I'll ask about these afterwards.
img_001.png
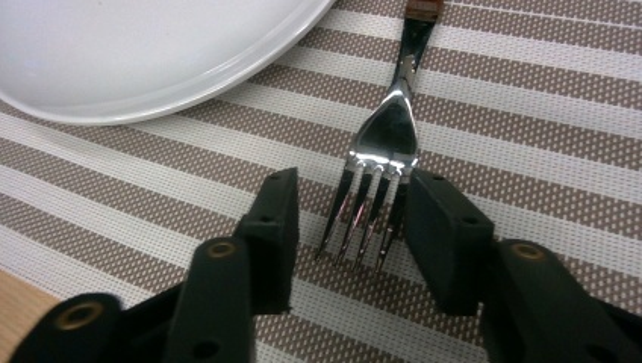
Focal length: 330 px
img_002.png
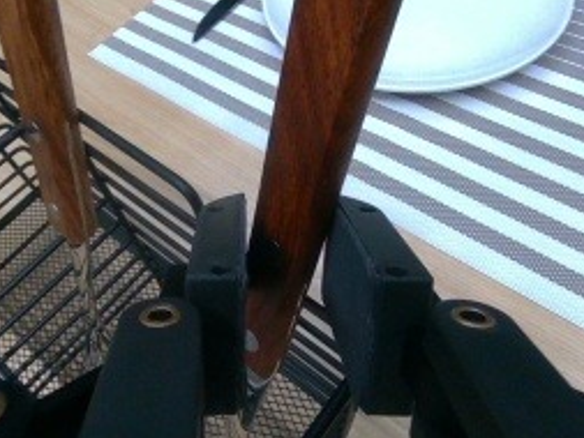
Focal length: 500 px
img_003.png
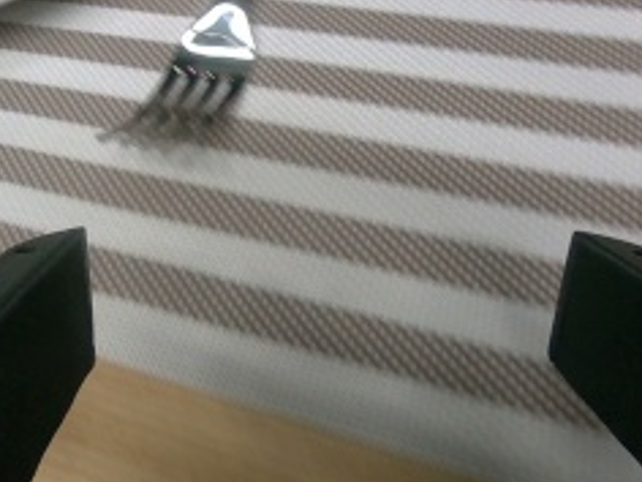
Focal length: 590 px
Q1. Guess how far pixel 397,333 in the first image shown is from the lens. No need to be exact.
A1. 10 cm.

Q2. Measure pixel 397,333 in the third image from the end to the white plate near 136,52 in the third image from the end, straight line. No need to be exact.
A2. 16 cm.

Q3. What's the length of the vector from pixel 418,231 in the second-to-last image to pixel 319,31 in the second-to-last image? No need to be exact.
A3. 21 cm.

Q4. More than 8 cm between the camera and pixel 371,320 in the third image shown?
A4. Yep.

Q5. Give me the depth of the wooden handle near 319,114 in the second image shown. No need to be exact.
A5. 8 cm.

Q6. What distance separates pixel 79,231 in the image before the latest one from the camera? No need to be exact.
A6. 14 cm.

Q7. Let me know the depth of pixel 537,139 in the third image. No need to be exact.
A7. 15 cm.

